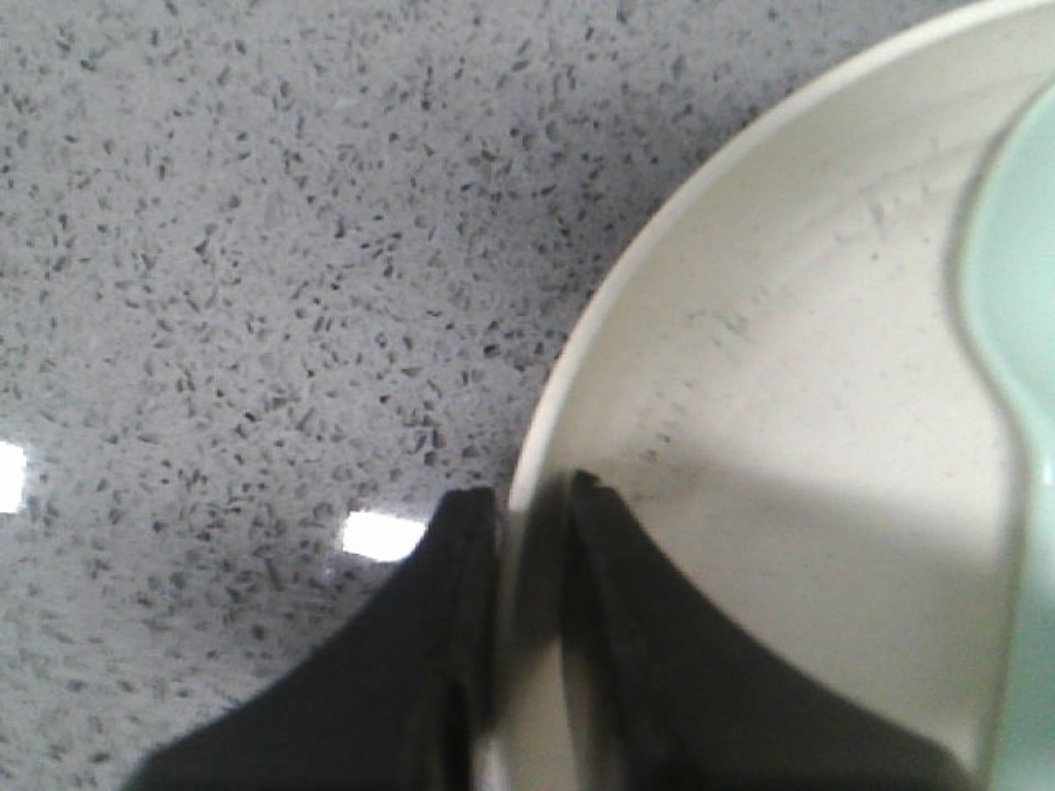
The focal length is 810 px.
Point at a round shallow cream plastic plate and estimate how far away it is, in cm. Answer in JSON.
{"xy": [767, 378], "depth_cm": 13.2}
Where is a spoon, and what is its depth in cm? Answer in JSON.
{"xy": [1009, 246], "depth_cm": 12.7}
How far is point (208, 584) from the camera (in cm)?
14.5
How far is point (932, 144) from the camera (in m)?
0.124
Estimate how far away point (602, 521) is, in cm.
10.7
